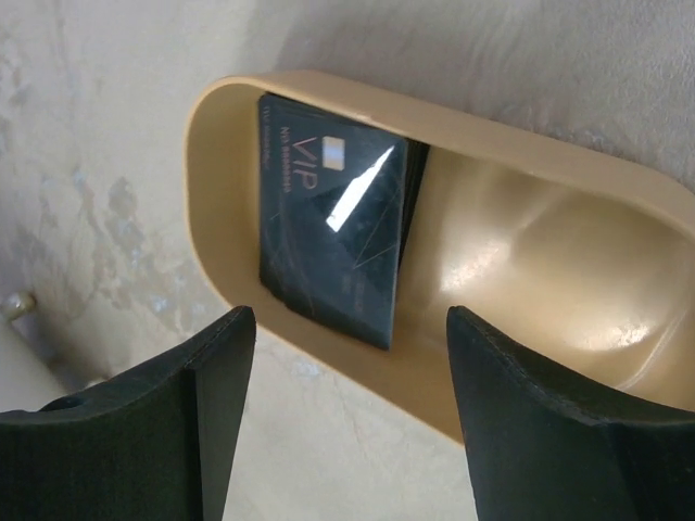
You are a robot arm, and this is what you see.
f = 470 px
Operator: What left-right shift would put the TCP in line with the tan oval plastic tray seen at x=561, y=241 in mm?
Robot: It comes to 71 mm right.
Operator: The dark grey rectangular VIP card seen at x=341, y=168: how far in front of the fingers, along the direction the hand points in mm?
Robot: Around 48 mm to go.
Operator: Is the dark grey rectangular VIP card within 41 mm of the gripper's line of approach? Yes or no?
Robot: yes
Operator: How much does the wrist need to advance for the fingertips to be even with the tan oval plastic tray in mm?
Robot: 24 mm in the pointing direction.
